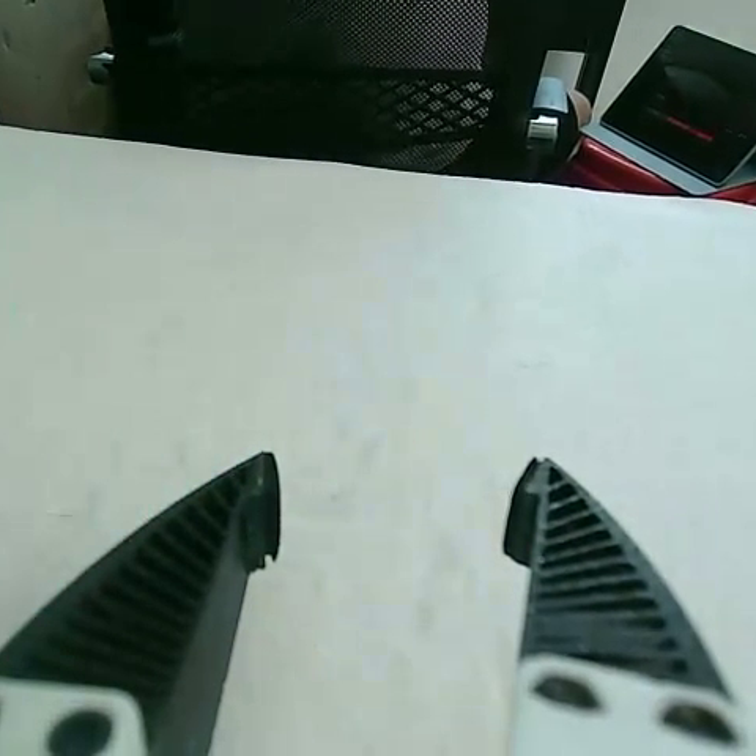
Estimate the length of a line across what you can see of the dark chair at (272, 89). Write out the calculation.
True span: about 40.6 cm
Edge pixels: (115, 89), (534, 89)
Span in pixels = 534 - 115 = 419 px
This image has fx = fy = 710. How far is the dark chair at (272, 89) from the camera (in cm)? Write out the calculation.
Distance = focal length * true span / span in pixels = 710 * 40.6 / 419 = 68.8 cm
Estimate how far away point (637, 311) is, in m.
0.341
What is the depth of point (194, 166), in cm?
41.9
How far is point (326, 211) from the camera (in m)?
0.390
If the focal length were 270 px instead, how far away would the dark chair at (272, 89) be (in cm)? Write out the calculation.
Distance = focal length * true span / span in pixels = 270 * 40.6 / 419 = 26.2 cm
